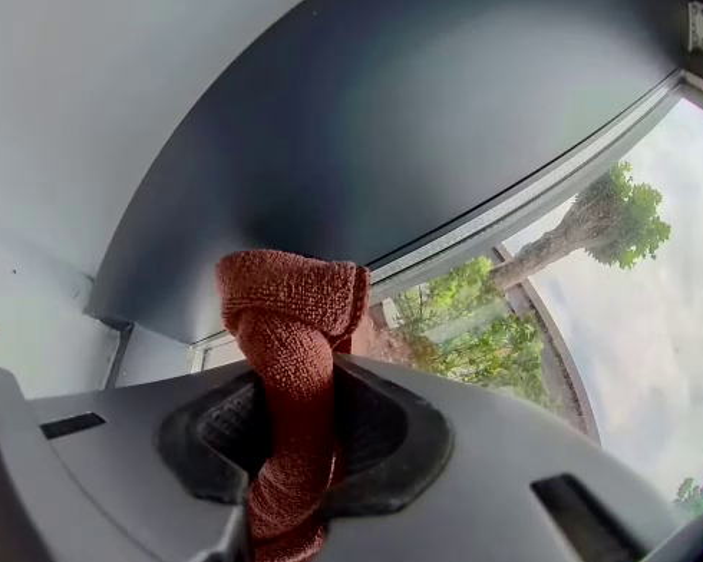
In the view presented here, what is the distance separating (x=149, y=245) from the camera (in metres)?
0.090

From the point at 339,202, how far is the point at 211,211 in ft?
0.201

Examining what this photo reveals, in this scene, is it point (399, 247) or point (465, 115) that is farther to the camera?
point (399, 247)

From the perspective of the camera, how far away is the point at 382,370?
0.306 ft

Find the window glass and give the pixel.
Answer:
(626, 313)

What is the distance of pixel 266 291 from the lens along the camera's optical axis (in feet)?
0.268

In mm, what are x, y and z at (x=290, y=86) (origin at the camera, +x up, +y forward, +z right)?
(65, 54, -18)

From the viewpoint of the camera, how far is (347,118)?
0.218 ft

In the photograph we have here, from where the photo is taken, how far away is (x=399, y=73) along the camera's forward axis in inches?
2.17

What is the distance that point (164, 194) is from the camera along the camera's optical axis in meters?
0.071

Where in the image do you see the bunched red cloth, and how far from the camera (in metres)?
(287, 313), 0.084 metres

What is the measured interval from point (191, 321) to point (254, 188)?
14.3 cm

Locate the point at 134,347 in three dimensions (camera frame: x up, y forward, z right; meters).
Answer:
(-0.071, 0.137, -0.190)

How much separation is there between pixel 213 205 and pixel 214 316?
107 mm

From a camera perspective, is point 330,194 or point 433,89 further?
point 330,194

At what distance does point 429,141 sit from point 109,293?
23.9 centimetres

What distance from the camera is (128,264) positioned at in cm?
9.5

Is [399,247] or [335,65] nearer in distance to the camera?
[335,65]

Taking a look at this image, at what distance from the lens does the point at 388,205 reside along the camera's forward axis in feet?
0.332
